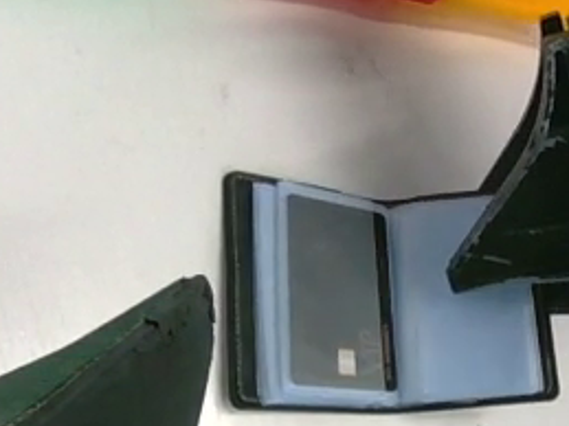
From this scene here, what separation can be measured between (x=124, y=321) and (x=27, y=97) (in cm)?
25.0

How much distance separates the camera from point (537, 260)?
1.160ft

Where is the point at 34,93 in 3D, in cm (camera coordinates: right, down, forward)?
(-9.6, -4.7, 35.7)

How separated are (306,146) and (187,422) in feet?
0.943

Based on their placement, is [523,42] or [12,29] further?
[523,42]

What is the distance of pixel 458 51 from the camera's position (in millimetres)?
495

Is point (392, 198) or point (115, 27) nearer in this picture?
point (115, 27)

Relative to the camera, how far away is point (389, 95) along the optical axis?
45.5cm

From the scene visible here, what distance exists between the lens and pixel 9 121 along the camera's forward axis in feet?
1.145

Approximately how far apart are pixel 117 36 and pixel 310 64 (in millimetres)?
98

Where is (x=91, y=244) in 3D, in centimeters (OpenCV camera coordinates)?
(-7.3, 1.2, 34.8)

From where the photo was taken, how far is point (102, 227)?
1.158 feet

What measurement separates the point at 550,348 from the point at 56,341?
8.20 inches

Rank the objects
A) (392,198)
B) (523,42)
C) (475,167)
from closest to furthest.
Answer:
(392,198), (475,167), (523,42)

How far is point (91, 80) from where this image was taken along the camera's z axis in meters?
0.372

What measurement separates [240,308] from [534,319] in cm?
13.1

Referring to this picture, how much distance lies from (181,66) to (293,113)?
0.189ft

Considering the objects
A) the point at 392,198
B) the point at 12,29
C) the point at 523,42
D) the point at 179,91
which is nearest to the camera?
the point at 12,29

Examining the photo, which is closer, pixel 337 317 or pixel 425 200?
pixel 337 317

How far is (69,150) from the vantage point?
0.356m

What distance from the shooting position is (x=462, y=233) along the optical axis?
40.0 cm

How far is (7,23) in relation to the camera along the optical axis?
1.188 ft

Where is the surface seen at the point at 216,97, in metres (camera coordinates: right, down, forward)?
(-0.030, -0.052, 0.400)
